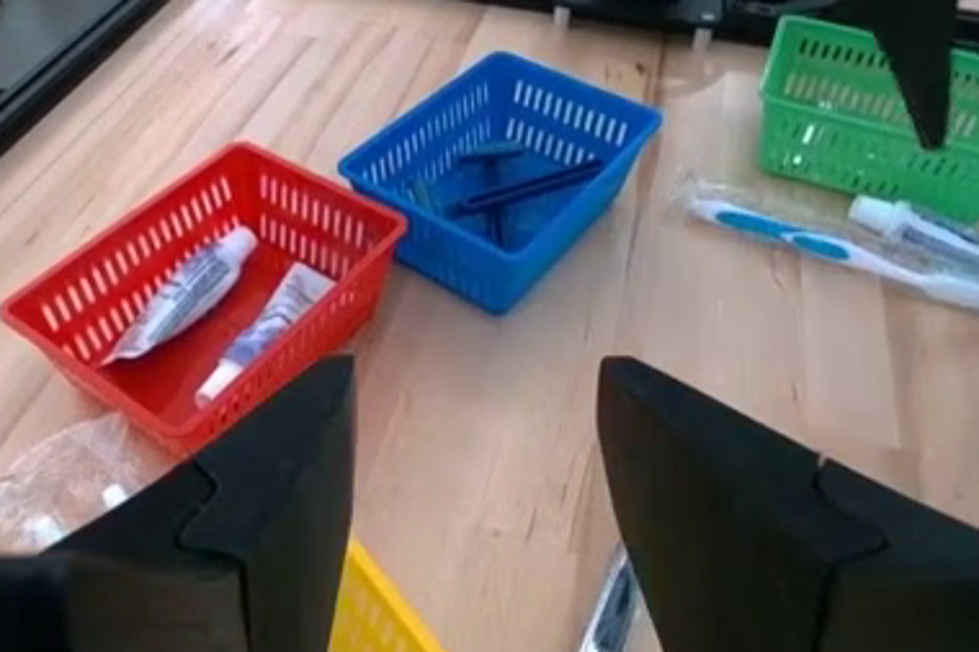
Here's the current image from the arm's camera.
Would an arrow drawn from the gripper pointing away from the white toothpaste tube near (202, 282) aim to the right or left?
Right.

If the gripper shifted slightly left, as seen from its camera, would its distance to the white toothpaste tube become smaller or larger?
Smaller.

